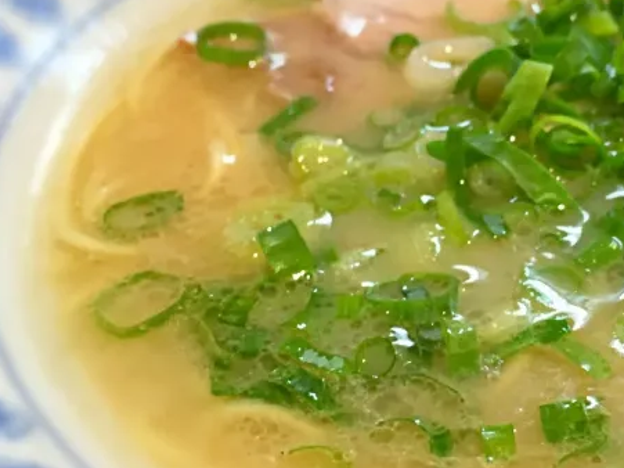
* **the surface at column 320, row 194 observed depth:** 24.7 centimeters
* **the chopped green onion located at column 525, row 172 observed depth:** 24.2 centimeters
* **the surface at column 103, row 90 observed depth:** 27.4 centimeters
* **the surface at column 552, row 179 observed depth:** 24.2 centimeters
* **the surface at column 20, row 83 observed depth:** 26.5 centimeters
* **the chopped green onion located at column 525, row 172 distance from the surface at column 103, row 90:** 6.9 centimeters
